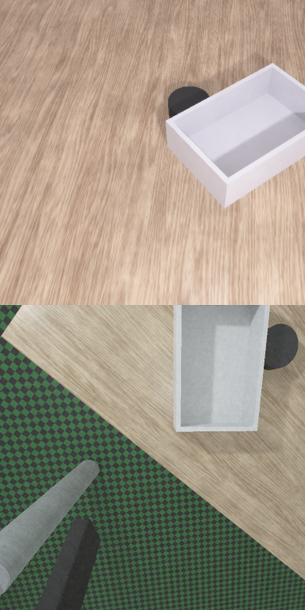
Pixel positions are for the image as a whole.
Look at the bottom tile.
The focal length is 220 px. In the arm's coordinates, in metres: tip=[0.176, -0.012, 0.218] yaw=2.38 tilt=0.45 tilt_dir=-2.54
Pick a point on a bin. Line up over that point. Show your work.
Bin: pixel (218, 366)
Where the gripper would land: (170, 433)
Error right in the image ≈ 0.082 m
Error up in the image ≈ 0.107 m
Image right, in the arm's axes = (cos(yaw), sin(yaw)) = (cos(2.38), sin(2.38)) = (-0.724, 0.690)
Image up, in the arm's axes = (-sin(yaw), cos(yaw)) = (-0.690, -0.724)
Move = error right · image right + error up · image up = 0.082 · (-0.724, 0.690) + 0.107 · (-0.690, -0.724) = (-0.133, -0.021) m
Goal = tip + move = (0.176, -0.012) + (-0.133, -0.021) = (0.043, -0.033) m
Length of the move = √((-0.133)² + (-0.021)²) = 0.135 m
Lined up before the move (within 0.02 m)? 0.135 ≥ 0.02, so no
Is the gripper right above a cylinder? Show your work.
Cylinder: pixel (280, 346)
Where the gripper would land: (170, 433)
Error right in the image ≈ 0.171 m
Error up in the image ≈ 0.132 m
Image right, in the arm's axes = (cos(yaw), sin(yaw)) = (cos(2.38), sin(2.38)) = (-0.724, 0.690)
Image up, in the arm's axes = (-sin(yaw), cos(yaw)) = (-0.690, -0.724)
Move = error right · image right + error up · image up = 0.171 · (-0.724, 0.690) + 0.132 · (-0.690, -0.724) = (-0.215, 0.022) m
Goal = tip + move = (0.176, -0.012) + (-0.215, 0.022) = (-0.039, 0.010) m
Length of the move = √((-0.215)² + 0.022²) = 0.216 m
Lined up (within 0.02 m)? 0.216 ≥ 0.02, so no
